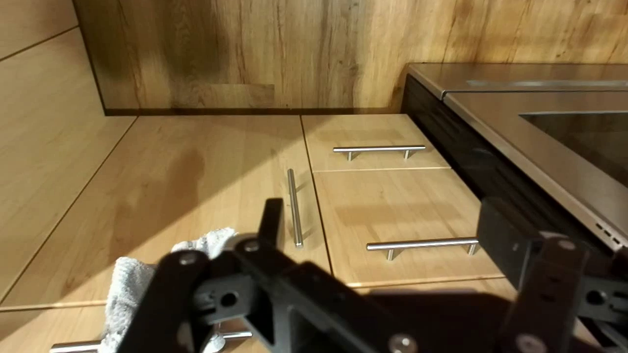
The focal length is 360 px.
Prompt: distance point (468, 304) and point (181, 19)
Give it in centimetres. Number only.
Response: 98

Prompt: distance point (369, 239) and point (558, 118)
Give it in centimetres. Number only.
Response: 47

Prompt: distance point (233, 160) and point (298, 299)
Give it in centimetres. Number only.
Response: 71

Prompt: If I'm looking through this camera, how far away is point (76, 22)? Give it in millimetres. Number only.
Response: 856

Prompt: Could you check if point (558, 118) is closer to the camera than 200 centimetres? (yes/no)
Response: yes

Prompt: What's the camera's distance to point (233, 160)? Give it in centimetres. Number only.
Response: 77

